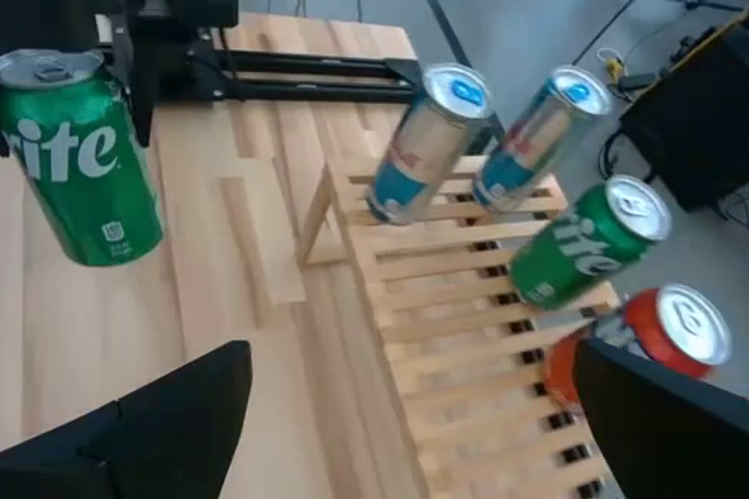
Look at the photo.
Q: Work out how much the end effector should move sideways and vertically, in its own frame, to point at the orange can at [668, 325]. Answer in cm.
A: right: 17.2 cm, down: 8.1 cm
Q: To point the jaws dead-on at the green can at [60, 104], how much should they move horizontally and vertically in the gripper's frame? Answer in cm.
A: left: 16.8 cm, up: 4.9 cm
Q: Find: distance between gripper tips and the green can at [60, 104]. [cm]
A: 24.0 cm
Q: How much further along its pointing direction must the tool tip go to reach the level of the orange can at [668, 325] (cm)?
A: 17.7 cm
